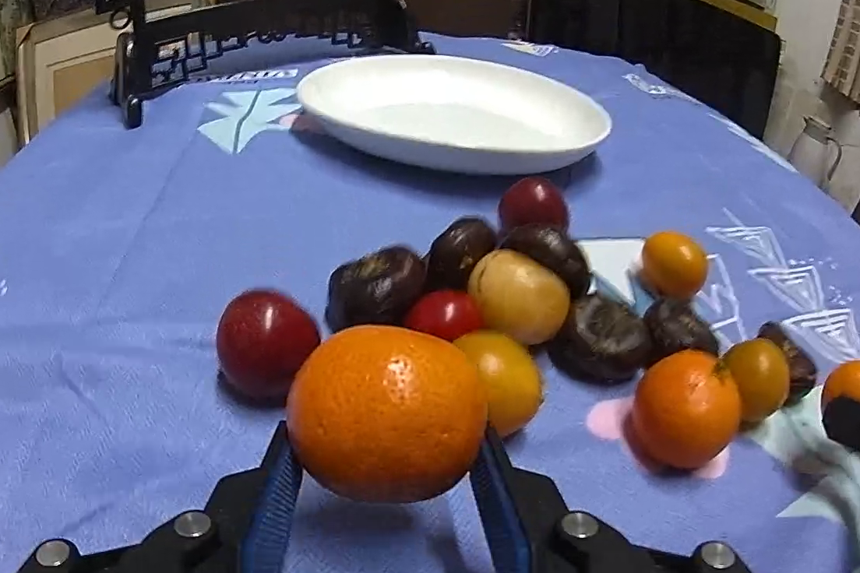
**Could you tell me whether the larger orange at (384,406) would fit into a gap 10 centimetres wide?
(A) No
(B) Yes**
B

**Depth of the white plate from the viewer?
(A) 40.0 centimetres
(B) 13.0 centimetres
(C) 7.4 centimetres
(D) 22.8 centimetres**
A

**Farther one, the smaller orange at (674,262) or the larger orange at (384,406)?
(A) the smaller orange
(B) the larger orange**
A

